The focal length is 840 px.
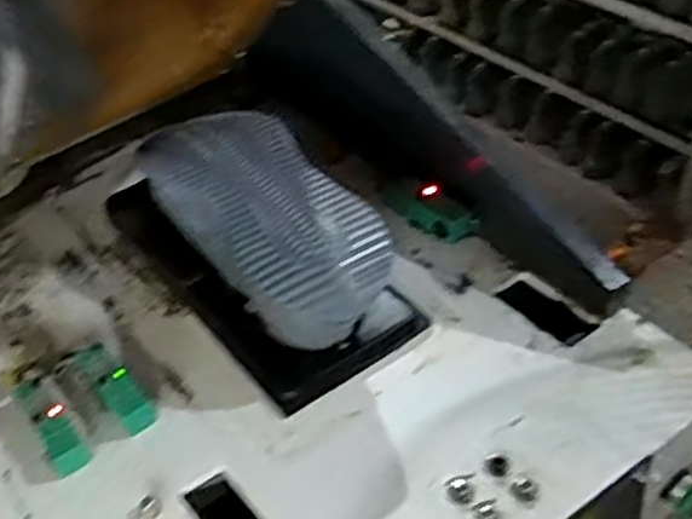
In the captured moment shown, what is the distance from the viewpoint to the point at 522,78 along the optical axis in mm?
2037

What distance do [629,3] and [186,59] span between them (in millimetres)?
1259

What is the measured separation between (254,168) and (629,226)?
147.0 cm

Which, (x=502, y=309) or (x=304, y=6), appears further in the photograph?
(x=304, y=6)

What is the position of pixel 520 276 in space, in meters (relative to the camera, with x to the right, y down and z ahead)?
(0.141, 0.014, 0.733)

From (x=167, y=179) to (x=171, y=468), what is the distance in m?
0.25

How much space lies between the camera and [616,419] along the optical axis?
0.63 metres

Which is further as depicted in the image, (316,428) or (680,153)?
(680,153)

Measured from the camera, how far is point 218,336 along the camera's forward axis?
69.3 cm

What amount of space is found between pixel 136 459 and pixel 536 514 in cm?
28.0

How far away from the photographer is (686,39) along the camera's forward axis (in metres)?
1.75

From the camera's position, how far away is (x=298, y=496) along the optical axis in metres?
0.58

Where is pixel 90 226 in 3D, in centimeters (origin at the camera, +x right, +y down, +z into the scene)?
(-25.6, -3.3, 80.9)

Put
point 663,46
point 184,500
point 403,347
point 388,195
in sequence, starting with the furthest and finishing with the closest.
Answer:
point 663,46
point 388,195
point 403,347
point 184,500

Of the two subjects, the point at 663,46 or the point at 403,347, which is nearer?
the point at 403,347

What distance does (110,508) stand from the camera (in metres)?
0.58

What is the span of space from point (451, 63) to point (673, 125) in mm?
550

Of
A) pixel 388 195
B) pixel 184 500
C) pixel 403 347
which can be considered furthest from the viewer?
pixel 388 195

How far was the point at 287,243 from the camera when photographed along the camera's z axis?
0.63m

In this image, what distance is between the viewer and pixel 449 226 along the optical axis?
2.479ft

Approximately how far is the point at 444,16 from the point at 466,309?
164.9 centimetres

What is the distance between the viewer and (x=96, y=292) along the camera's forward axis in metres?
0.74

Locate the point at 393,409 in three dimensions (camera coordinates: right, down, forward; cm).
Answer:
(3.3, 11.3, 64.1)
